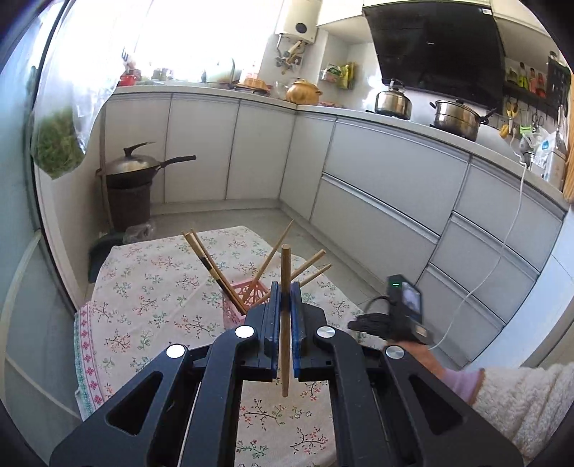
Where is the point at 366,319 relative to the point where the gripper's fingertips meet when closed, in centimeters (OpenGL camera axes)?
(12.6, -10.0, -19.0)

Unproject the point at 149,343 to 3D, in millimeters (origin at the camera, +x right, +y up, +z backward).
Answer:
(-245, -192, -303)

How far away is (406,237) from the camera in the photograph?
80.8 centimetres

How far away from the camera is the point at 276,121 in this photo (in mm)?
1282

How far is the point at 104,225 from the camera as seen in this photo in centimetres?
85.9

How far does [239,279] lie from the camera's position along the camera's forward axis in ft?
1.68

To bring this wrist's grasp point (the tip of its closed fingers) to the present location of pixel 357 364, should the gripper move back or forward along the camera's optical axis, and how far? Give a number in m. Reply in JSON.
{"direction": "back", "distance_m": 0.073}

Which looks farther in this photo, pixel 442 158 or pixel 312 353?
pixel 442 158

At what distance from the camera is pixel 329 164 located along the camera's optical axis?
1137 mm

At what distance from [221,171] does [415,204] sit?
1.08 metres

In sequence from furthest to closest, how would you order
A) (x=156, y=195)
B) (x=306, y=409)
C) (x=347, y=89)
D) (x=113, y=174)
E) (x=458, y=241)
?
1. (x=347, y=89)
2. (x=156, y=195)
3. (x=113, y=174)
4. (x=458, y=241)
5. (x=306, y=409)

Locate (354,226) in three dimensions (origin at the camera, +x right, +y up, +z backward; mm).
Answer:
(329, 40, -1047)

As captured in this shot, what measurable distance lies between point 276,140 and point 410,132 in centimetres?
87.8

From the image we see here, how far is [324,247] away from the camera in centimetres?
128.6

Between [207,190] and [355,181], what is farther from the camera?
[207,190]

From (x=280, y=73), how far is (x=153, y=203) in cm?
149.9

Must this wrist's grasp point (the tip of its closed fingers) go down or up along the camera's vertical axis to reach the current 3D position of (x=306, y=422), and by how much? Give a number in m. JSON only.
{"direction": "down", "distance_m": 0.251}

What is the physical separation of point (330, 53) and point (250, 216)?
1.53m

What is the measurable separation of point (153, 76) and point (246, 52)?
2.625 feet

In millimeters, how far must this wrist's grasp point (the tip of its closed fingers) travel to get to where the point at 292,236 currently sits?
1202

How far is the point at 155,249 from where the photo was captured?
0.52 metres

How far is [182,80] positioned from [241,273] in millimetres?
1647

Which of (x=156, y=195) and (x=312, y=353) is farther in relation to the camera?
(x=156, y=195)

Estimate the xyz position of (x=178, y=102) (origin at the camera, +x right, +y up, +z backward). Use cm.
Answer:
(-58.2, 70.8, -92.6)

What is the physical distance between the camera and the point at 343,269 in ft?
3.70

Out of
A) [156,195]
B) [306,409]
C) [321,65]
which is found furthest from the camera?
[321,65]

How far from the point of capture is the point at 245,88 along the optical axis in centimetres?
124.8
